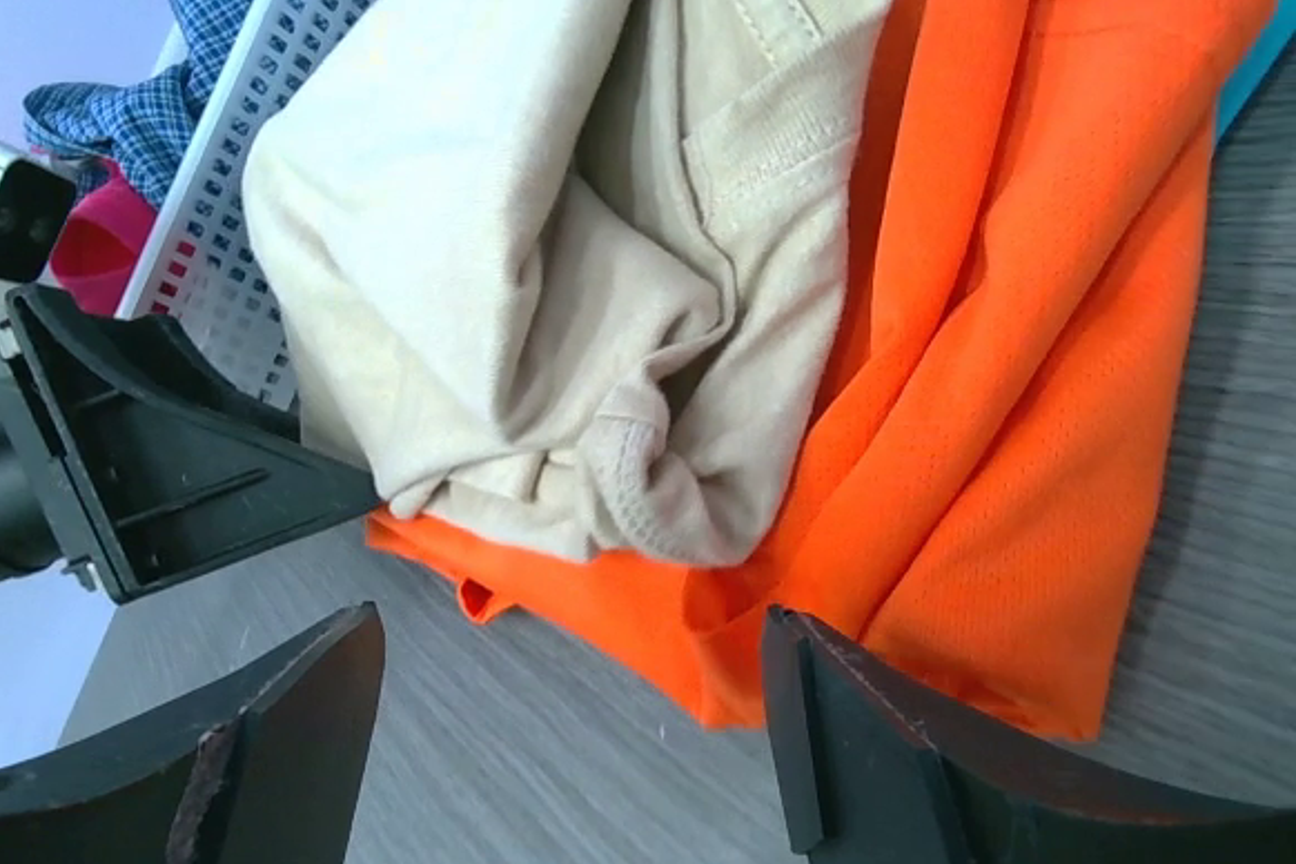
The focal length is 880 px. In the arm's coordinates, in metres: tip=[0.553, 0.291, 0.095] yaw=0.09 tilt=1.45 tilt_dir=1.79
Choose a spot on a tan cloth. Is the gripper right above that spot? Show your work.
Tan cloth: pixel (555, 272)
Spot straight below the gripper: (718, 691)
Error right in the picture: about -0.001 m
Error up in the picture: about 0.080 m
Picture right, in the arm's axes = (cos(yaw), sin(yaw)) = (cos(0.09), sin(0.09)) = (0.996, 0.090)
Picture up, in the arm's axes = (-sin(yaw), cos(yaw)) = (-0.090, 0.996)
Move = error right * picture right + error up * picture up = -0.001 * (0.996, 0.090) + 0.080 * (-0.090, 0.996) = (-0.008, 0.080) m
Goal = tip + move = (0.553, 0.291) + (-0.008, 0.080) = (0.545, 0.371) m
Length of the move = sqrt((-0.008)^2 + 0.080^2) = 0.080 m
Lined up (within 0.02 m)? 0.080 >= 0.02, so no
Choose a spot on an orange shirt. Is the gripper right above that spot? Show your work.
Orange shirt: pixel (972, 506)
Spot straight below the gripper: (718, 691)
Error right in the picture: about 0.057 m
Error up in the picture: about 0.018 m
Picture right, in the arm's axes = (cos(yaw), sin(yaw)) = (cos(0.09), sin(0.09)) = (0.996, 0.090)
Picture up, in the arm's axes = (-sin(yaw), cos(yaw)) = (-0.090, 0.996)
Move = error right * picture right + error up * picture up = 0.057 * (0.996, 0.090) + 0.018 * (-0.090, 0.996) = (0.055, 0.023) m
Goal = tip + move = (0.553, 0.291) + (0.055, 0.023) = (0.608, 0.314) m
Length of the move = sqrt(0.055^2 + 0.023^2) = 0.060 m
Lined up (within 0.02 m)? 0.060 >= 0.02, so no
